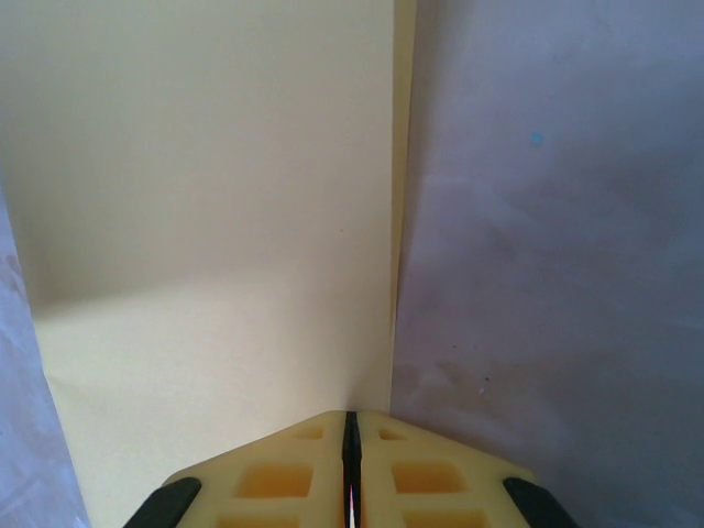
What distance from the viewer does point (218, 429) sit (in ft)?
0.40

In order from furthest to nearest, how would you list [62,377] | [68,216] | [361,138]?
[62,377]
[68,216]
[361,138]

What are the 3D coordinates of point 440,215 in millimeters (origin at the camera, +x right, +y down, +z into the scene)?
(15, -9, 73)

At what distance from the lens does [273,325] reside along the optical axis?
3.88 inches

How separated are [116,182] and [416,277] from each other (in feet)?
0.30

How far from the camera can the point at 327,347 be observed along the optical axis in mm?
92

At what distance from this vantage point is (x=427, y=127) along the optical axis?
0.07 meters

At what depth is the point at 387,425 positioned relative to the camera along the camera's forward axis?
0.08 metres

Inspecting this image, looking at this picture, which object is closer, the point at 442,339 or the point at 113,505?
the point at 442,339

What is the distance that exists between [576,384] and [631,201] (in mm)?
29

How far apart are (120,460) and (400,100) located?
0.17m

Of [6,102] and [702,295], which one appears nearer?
[702,295]

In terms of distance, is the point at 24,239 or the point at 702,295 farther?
the point at 24,239

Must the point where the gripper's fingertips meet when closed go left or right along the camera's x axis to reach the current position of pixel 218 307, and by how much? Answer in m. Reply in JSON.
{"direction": "left", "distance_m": 0.034}

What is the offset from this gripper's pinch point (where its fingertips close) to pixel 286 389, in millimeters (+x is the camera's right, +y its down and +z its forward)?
(-16, -7, 9)

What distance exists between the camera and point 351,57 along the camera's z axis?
0.07m

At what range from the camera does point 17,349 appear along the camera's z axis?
0.19m

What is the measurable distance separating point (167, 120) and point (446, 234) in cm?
7.3

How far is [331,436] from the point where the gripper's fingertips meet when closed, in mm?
18

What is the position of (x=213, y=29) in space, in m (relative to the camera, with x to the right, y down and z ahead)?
(-0.028, -0.049, 0.088)

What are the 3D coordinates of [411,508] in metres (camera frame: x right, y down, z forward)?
(0.008, 0.032, 0.058)

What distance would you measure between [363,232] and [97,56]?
0.09m

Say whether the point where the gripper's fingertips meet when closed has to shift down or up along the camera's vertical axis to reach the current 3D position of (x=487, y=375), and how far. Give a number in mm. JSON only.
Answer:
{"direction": "up", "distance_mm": 17}

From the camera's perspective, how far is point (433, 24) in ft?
0.22

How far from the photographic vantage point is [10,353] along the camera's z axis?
0.646 ft

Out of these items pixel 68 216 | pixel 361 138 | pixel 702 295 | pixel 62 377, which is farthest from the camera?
pixel 62 377

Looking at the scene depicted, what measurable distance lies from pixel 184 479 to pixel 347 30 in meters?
0.08
